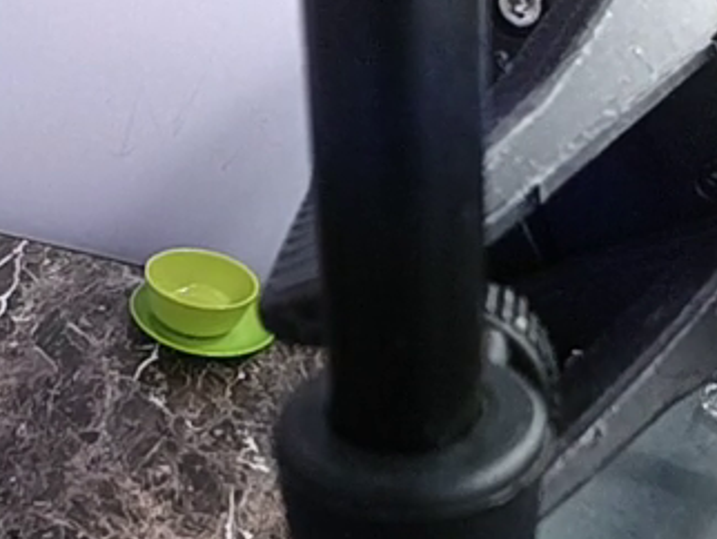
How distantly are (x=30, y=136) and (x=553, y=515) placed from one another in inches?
27.98

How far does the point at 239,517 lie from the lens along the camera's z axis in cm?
54.7

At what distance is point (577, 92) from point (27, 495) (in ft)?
1.729

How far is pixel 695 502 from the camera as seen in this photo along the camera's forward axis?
712mm

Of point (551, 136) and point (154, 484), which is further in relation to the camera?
point (154, 484)

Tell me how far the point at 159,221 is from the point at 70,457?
400 millimetres

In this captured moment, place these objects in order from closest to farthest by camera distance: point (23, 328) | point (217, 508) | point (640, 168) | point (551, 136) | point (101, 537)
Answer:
1. point (551, 136)
2. point (640, 168)
3. point (101, 537)
4. point (217, 508)
5. point (23, 328)

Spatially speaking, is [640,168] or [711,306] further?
[640,168]

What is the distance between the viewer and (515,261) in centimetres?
13.8

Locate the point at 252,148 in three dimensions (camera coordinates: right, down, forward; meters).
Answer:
(-0.120, -0.138, 0.857)

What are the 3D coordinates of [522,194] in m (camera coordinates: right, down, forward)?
(0.017, -0.008, 0.077)

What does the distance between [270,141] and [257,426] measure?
0.347 m

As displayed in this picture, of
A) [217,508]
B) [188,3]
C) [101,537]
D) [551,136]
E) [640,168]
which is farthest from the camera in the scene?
[188,3]

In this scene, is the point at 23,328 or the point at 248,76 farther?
the point at 248,76

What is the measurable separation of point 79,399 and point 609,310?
57.6 centimetres

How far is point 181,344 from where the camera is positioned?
0.693m

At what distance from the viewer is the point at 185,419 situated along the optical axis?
2.069 ft

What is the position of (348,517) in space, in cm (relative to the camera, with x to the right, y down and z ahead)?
(-0.1, 1.5, 4.6)

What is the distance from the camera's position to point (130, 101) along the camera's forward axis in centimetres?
83.2

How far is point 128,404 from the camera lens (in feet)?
2.048

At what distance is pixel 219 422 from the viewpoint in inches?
25.15

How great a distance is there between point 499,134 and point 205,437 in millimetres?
577

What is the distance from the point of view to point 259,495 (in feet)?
1.880
